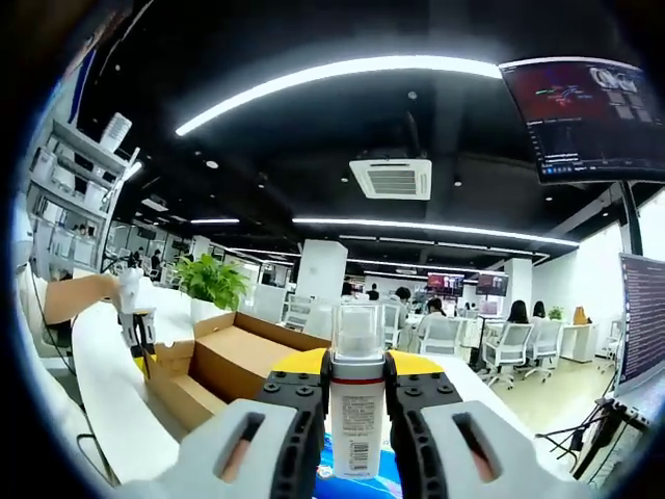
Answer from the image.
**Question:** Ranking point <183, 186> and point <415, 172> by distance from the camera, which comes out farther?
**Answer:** Farther: point <183, 186>

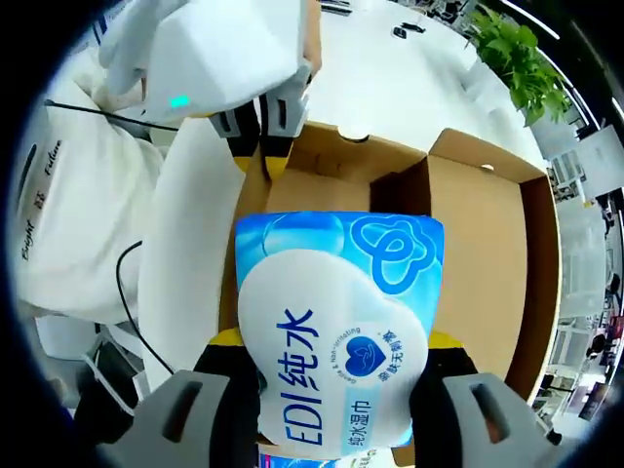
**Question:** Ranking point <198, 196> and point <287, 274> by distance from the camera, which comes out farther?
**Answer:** Farther: point <198, 196>

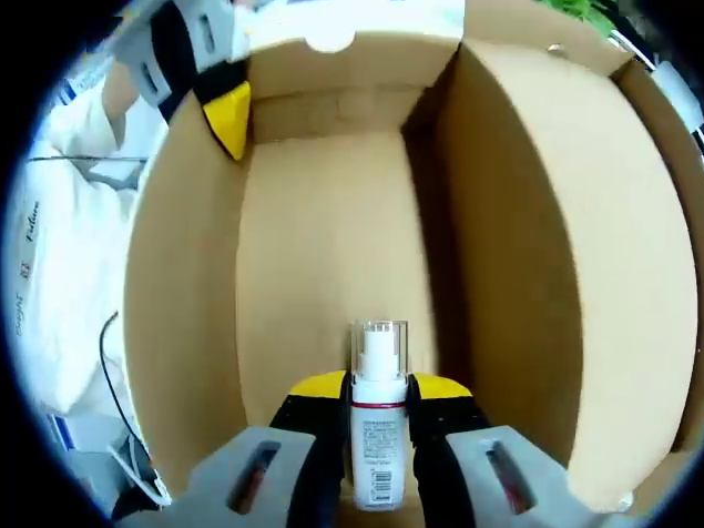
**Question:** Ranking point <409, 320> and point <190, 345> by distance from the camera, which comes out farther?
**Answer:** Farther: point <409, 320>

